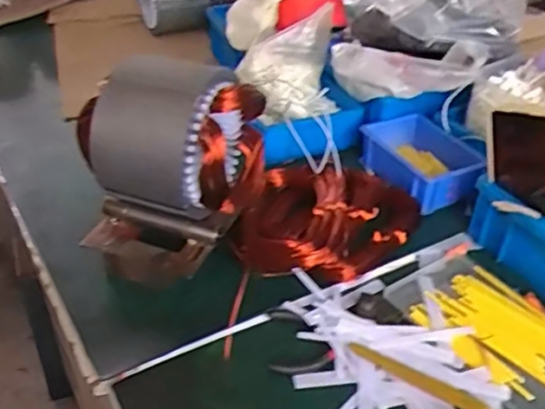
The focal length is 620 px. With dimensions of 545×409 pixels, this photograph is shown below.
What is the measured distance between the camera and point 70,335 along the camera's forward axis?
1.986ft

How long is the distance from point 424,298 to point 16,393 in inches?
46.12

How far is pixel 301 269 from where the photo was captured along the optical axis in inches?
25.14

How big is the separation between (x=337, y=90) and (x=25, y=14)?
79.7 cm

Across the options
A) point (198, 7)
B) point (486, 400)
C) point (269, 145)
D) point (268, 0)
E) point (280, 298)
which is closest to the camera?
point (486, 400)

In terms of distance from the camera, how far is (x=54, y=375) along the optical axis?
1.477 meters

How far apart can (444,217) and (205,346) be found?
34.5 cm

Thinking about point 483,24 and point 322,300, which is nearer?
point 322,300

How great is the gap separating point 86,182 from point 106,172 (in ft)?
0.450

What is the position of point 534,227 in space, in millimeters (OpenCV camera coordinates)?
(269, 24, 653)

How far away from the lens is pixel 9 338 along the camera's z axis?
1625mm

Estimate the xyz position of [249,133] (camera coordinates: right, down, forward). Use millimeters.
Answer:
(-27, -83, 717)

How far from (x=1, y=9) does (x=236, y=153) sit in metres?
0.907

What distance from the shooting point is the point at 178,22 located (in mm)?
1169

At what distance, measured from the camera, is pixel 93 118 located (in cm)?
60.8

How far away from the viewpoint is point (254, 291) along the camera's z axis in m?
0.613

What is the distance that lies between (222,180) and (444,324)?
0.263 m

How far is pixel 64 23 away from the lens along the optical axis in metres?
1.261

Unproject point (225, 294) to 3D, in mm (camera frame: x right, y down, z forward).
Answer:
(-46, 88, 606)

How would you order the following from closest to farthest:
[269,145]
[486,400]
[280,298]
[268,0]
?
[486,400]
[280,298]
[269,145]
[268,0]

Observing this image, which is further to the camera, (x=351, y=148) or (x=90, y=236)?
(x=351, y=148)

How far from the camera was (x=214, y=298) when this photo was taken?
60.7cm
